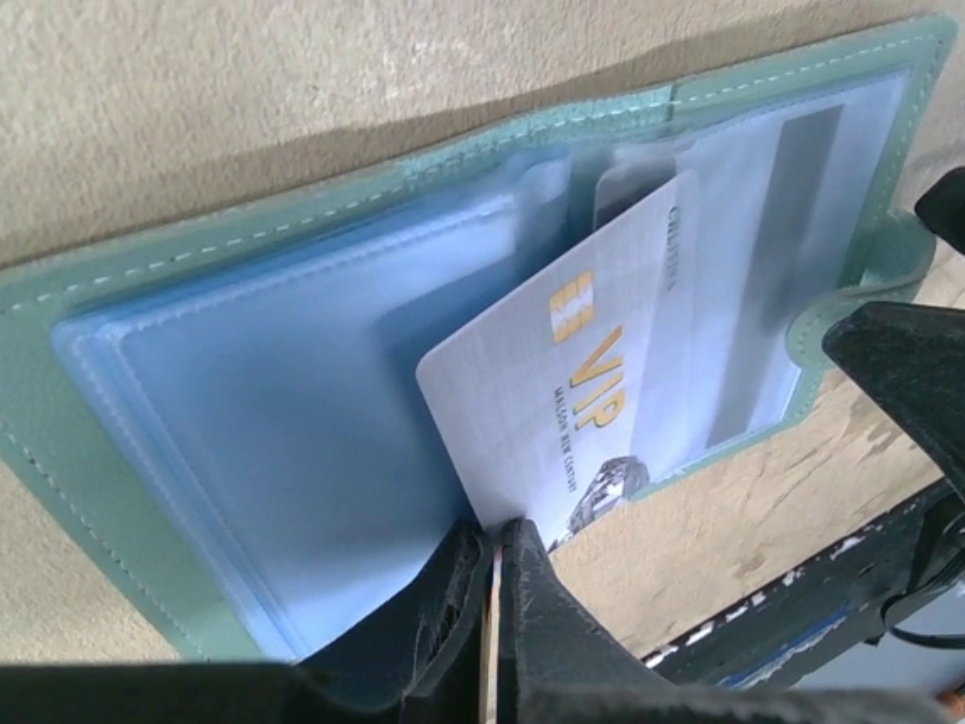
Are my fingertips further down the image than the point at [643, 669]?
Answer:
No.
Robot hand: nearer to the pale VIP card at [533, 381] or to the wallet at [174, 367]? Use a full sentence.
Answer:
Looking at the pale VIP card at [533, 381] and the wallet at [174, 367], the one closer to the robot's fingers is the pale VIP card.
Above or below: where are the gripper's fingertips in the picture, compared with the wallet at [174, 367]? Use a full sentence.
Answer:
The gripper's fingertips appear below the wallet at [174, 367] in the picture.
